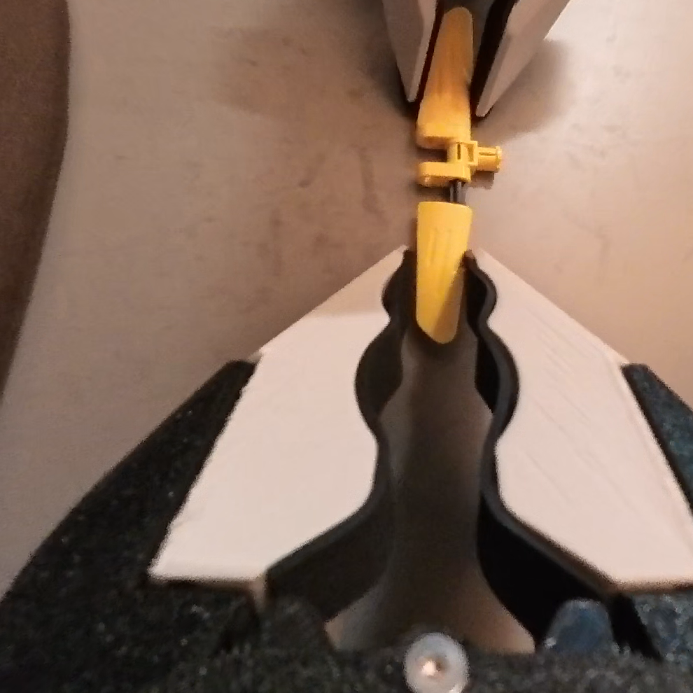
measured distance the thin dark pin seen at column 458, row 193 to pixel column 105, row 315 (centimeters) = 9.8
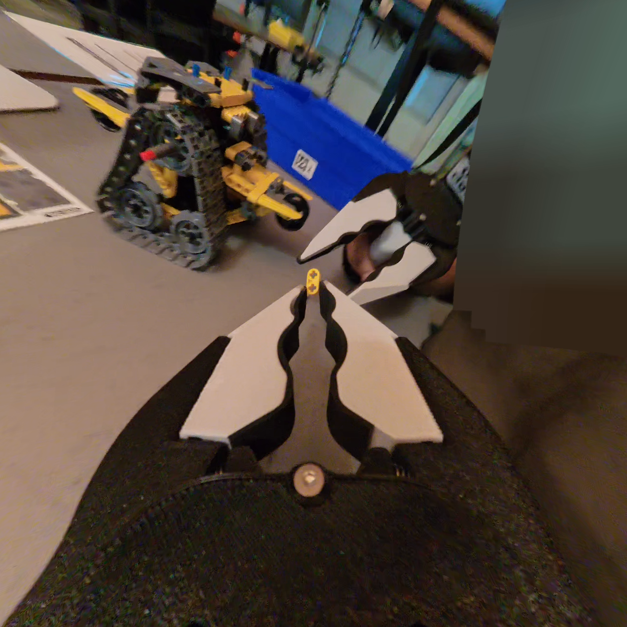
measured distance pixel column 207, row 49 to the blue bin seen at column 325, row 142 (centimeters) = 215.2
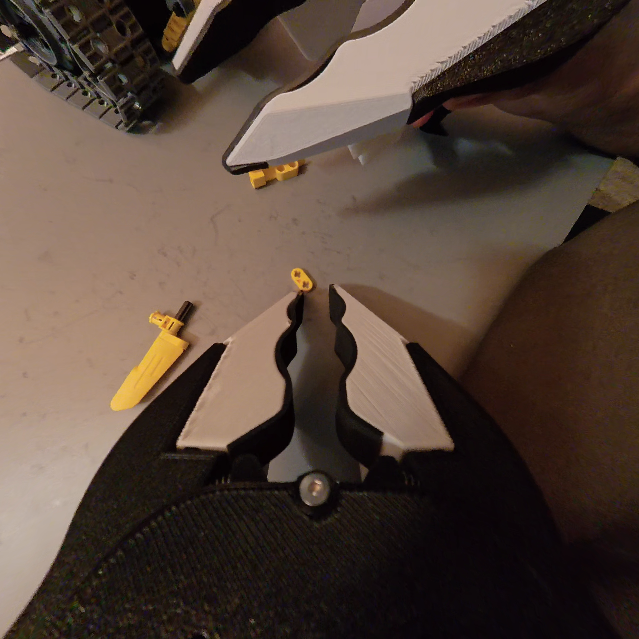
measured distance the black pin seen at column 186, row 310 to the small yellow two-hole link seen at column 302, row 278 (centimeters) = 6.5
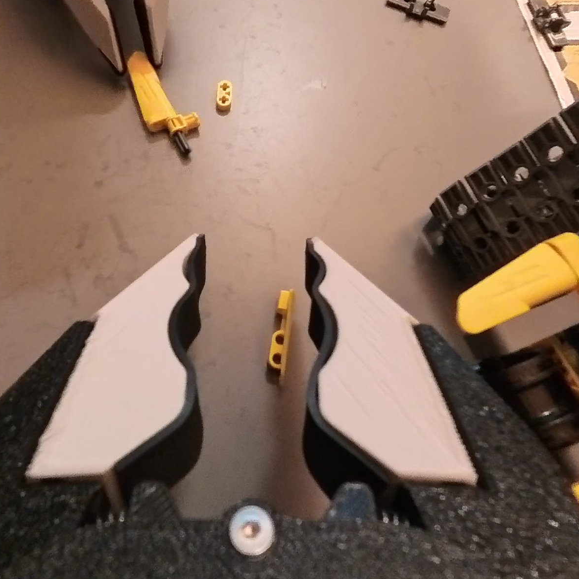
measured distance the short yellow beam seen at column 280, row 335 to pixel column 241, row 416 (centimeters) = 3.6
